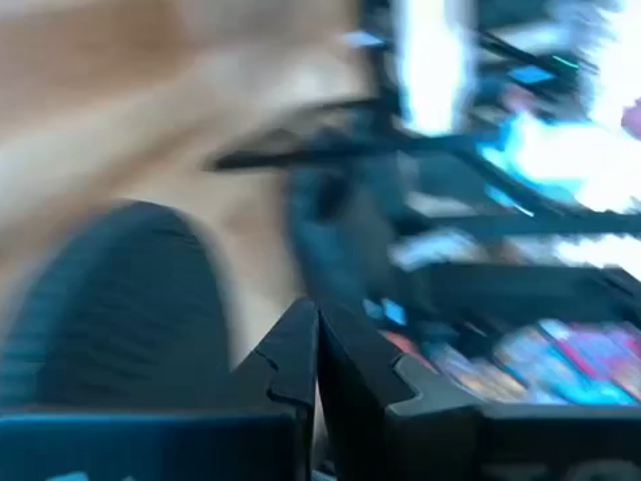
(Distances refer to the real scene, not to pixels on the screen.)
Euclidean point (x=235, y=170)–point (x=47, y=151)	0.144 m
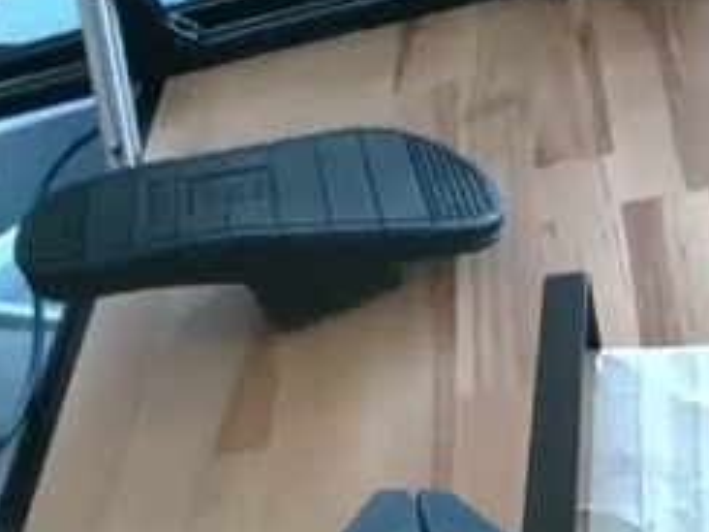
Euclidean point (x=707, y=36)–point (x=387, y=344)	0.277 m
